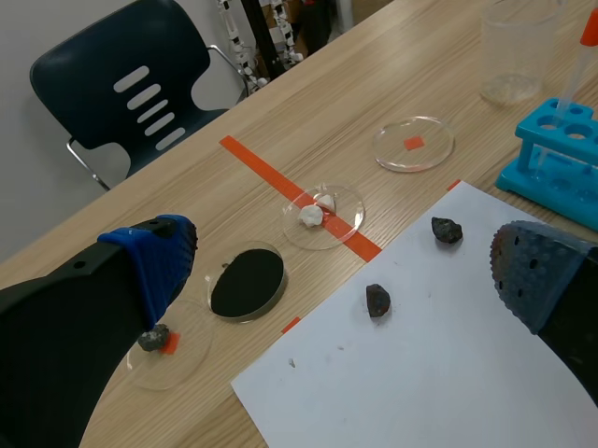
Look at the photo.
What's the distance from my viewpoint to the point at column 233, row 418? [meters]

0.291 m

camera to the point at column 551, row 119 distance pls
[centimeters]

29.7 cm

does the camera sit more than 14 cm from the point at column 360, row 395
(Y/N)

Y

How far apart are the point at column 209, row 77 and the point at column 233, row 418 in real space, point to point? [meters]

1.839 m

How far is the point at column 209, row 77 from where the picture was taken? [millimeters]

1830 mm

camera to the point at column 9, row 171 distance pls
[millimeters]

1313 mm

